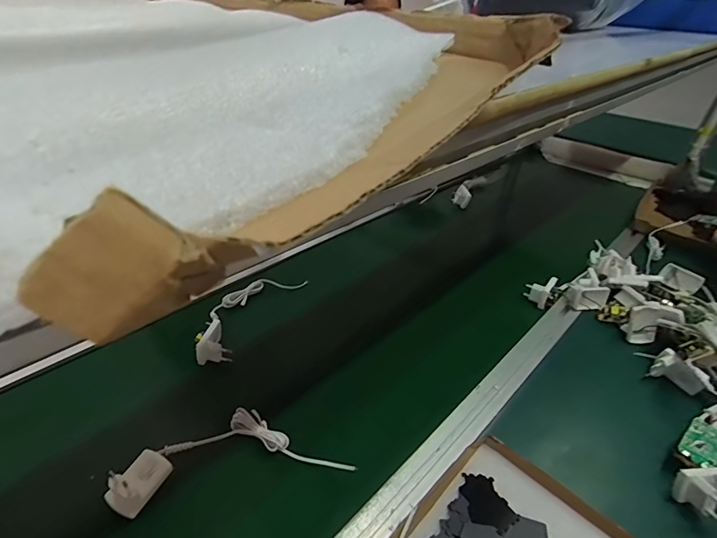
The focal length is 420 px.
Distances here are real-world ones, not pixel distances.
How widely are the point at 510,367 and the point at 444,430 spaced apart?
16.3 centimetres

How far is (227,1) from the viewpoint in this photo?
32.8 centimetres

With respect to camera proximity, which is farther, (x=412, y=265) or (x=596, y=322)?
(x=412, y=265)

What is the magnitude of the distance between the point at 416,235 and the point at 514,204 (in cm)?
51.8

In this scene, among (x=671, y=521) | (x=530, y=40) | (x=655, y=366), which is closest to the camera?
(x=530, y=40)

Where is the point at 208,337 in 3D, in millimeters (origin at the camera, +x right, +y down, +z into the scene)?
(-210, 96, 558)

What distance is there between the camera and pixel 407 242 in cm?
198.0

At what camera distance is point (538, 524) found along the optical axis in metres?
0.437

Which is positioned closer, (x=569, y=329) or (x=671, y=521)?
(x=671, y=521)

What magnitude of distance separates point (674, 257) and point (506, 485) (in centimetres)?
73.9

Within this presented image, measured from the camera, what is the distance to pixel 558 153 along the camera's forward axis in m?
1.536

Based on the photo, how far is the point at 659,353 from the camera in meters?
0.671

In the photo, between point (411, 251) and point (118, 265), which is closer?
point (118, 265)

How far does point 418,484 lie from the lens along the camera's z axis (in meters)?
0.468

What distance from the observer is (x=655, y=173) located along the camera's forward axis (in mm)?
1438

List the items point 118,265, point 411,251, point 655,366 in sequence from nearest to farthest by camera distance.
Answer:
point 118,265 → point 655,366 → point 411,251

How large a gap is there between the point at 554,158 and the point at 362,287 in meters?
1.154

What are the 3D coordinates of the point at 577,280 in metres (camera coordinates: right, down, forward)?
(0.386, 0.021, 0.790)

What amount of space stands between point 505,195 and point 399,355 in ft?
3.054

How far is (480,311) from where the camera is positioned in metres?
0.642

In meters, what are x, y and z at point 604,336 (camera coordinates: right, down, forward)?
(0.398, 0.111, 0.731)

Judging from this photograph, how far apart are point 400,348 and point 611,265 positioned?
0.430m

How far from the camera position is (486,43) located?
23.2 centimetres
